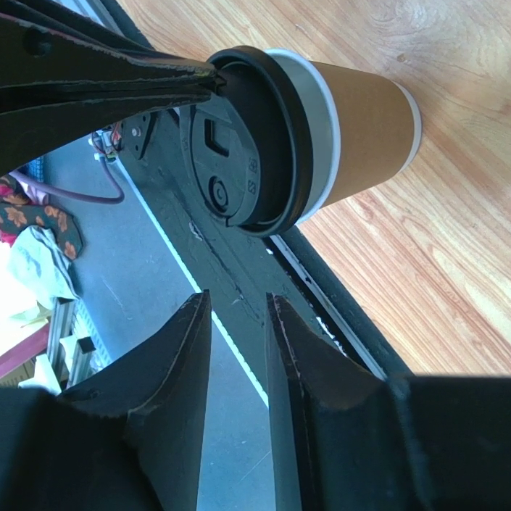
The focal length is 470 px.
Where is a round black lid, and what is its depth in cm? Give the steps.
Position in the image: (245, 135)
Endpoints: (221, 52), (273, 234)
Span in the image = √((273 − 221)² + (234 − 52)²) = 189 px
Actual span ≈ 8.2 cm
Depth = focal length × actual span ÷ span in the image = 470 × 8.2 ÷ 189 = 20.4 cm
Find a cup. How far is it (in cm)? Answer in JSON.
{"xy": [361, 107], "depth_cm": 21.7}
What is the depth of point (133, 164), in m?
0.556
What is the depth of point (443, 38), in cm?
24.9
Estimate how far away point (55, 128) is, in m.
0.148
